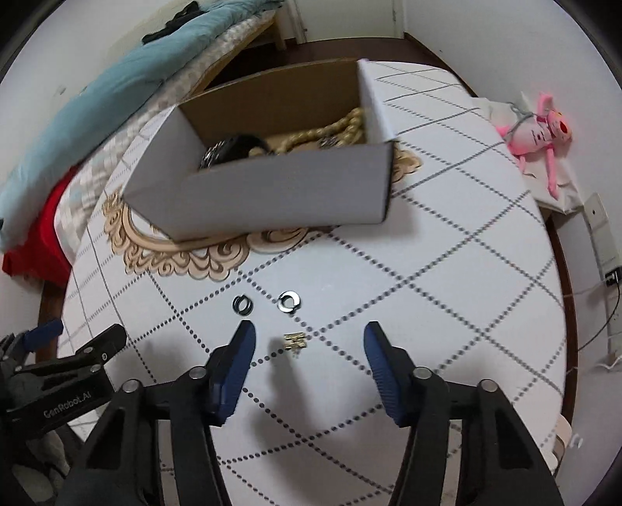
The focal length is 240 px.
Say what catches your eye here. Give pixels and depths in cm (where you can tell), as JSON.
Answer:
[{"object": "white cardboard box", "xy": [272, 191], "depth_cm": 12.9}, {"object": "dark ring", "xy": [242, 304]}, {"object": "silver ring", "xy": [288, 301]}, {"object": "dark band", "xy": [237, 146]}]

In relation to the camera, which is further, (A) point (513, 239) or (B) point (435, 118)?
(B) point (435, 118)

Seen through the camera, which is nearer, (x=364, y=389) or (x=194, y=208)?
(x=364, y=389)

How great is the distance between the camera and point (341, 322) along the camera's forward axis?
13.9cm

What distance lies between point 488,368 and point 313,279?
12.9 centimetres

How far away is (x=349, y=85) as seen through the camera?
0.527 feet

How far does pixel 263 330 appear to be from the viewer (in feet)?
0.48

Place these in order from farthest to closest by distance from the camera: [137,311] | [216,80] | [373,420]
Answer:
[216,80]
[137,311]
[373,420]

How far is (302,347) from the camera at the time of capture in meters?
0.14

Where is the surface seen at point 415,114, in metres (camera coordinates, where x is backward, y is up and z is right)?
(-0.196, 0.157, 0.111)

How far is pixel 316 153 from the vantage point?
103 millimetres

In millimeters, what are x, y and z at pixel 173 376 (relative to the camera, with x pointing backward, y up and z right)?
(-143, -83, -101)

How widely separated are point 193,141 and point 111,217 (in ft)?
0.54

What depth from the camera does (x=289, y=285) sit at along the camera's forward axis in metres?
0.15

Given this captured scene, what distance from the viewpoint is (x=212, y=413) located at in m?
0.06

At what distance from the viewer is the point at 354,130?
0.569ft

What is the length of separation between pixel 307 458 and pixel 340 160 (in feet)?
0.55

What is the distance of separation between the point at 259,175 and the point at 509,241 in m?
0.18
